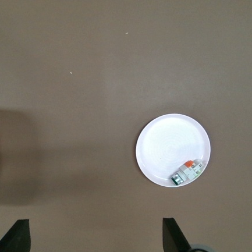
<question>How far to go forward till I'm level with the pink plate at pixel (x=168, y=146)?</question>
<answer>approximately 40.7 cm</answer>
<question>Relative to the TCP, is the pink plate at pixel (x=168, y=146) off to the right?</question>
<answer>yes</answer>
